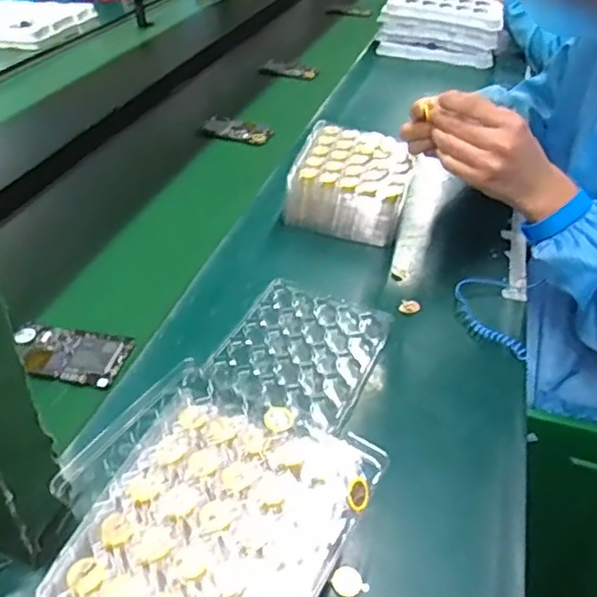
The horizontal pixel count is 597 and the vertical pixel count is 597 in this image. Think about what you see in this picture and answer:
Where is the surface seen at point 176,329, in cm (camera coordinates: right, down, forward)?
(-12.1, 3.1, 60.4)

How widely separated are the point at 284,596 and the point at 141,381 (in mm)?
252

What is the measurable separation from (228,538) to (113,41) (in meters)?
1.47

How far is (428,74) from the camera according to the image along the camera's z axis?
51.59 inches

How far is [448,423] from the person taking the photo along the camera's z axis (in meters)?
0.54

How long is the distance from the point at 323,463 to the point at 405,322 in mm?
270

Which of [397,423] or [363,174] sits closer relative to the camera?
[397,423]

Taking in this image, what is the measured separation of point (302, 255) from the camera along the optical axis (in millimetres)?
730

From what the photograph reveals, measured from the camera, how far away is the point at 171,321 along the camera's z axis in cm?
61.4

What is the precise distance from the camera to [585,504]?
75.8 cm

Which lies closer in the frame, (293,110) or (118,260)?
(118,260)

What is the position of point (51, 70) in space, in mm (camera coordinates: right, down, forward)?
(-575, -532, 1395)

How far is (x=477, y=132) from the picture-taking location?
0.57 metres

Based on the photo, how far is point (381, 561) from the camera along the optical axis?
443 mm

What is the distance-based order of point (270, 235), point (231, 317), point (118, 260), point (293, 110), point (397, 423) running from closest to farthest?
1. point (397, 423)
2. point (231, 317)
3. point (270, 235)
4. point (118, 260)
5. point (293, 110)

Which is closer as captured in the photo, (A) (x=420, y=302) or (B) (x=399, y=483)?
(B) (x=399, y=483)

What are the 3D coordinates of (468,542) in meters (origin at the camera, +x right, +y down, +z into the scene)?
(0.125, 0.179, 0.452)

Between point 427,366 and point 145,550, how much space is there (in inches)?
13.14

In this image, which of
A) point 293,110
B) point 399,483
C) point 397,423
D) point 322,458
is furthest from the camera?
point 293,110

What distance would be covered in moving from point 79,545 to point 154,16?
5.072ft

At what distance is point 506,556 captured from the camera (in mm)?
442

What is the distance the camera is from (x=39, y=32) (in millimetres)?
1354

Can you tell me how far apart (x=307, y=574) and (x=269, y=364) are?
0.24m
